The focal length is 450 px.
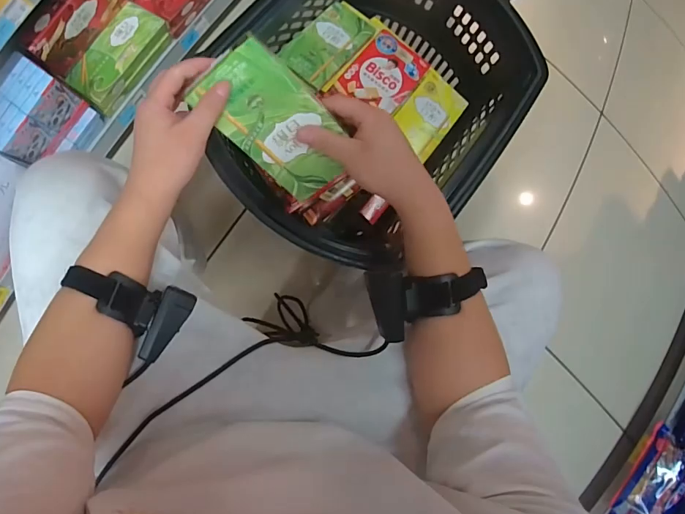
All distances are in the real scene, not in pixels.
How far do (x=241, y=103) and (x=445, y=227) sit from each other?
214 mm

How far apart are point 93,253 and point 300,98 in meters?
0.224

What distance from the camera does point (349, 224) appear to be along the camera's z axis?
88.5 cm

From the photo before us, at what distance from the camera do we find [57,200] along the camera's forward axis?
13.47 inches

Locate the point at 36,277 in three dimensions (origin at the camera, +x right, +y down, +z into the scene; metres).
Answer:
(-0.271, 0.020, 0.337)

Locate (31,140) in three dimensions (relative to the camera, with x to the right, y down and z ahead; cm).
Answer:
(-49.8, -19.7, 59.2)

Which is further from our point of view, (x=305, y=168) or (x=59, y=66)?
(x=59, y=66)

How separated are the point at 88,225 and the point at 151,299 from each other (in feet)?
0.299

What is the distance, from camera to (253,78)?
1.185ft

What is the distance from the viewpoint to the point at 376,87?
695 mm

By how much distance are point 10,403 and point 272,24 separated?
56.1 centimetres

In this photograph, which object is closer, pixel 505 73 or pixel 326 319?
pixel 505 73

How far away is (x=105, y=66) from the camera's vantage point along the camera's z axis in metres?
0.693

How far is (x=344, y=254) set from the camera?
21.24 inches

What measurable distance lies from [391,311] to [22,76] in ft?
2.098

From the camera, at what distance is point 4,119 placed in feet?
1.748

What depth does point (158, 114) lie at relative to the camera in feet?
1.101

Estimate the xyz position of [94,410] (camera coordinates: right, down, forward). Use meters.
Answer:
(-0.192, 0.127, 0.308)

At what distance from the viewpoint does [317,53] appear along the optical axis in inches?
25.62

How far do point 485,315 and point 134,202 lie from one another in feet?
1.077
